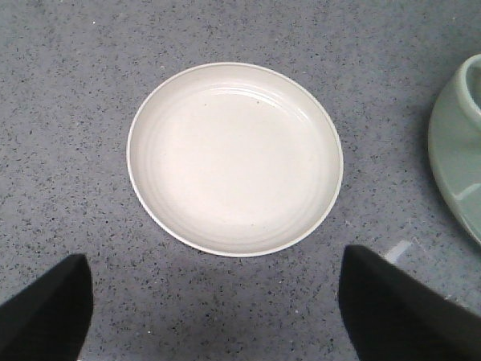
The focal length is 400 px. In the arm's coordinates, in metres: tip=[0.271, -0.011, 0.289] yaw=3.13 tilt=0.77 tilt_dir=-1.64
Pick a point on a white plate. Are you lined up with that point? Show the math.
White plate: at (235, 161)
Where the gripper would land, going straight down: (194, 315)
Gap right in the picture ≈ 0.036 m
Gap up in the picture ≈ 0.137 m
Picture right, in the arm's axes = (cos(yaw), sin(yaw)) = (cos(3.13), sin(3.13)) = (-1.000, 0.012)
Picture up, in the arm's axes = (-sin(yaw), cos(yaw)) = (-0.012, -1.000)
Move = gap right × picture right + gap up × picture up = 0.036 × (-1.000, 0.012) + 0.137 × (-0.012, -1.000) = (-0.038, -0.137) m
Target = tip + move = (0.271, -0.011) + (-0.038, -0.137) = (0.233, -0.148) m
Length of the move = √((-0.038)² + (-0.137)²) = 0.142 m
Lined up (within 0.02 m)? 0.142 ≥ 0.02, so no
